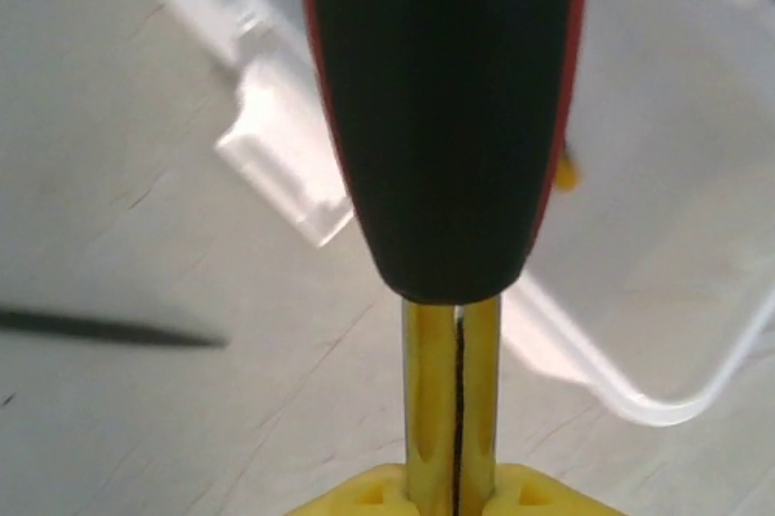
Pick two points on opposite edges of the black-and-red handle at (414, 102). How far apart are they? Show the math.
True size ≈ 2.1 cm
Opposite edges: (324, 102), (569, 102)
Size in the image = 569 - 324 = 245 px
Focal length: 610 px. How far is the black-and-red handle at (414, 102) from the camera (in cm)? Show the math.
Depth = focal length × true size / size in the image = 610 × 2.1 / 245 = 5.2 cm
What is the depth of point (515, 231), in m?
0.058
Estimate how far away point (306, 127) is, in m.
0.163
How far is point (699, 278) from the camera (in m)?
0.215
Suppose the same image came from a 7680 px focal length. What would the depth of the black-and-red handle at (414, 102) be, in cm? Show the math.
Depth = focal length × true size / size in the image = 7680 × 2.1 / 245 = 65.8 cm
